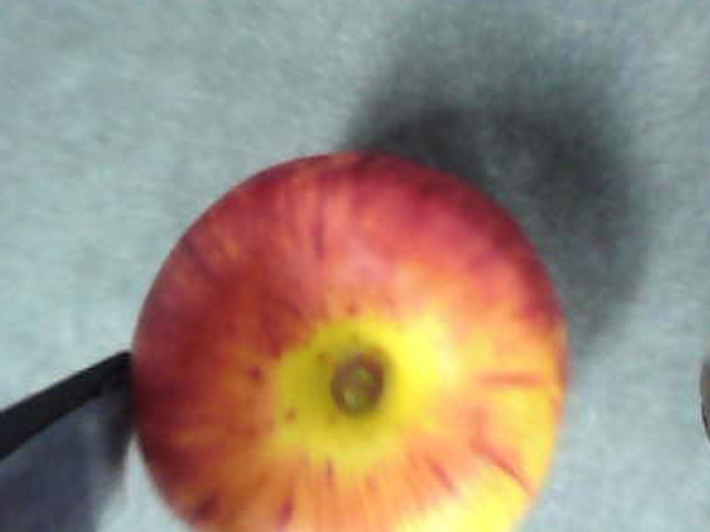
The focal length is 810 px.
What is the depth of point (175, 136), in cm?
18.6
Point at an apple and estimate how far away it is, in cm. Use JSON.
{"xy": [348, 352], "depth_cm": 11.7}
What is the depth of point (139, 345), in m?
0.124
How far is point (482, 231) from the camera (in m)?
0.121
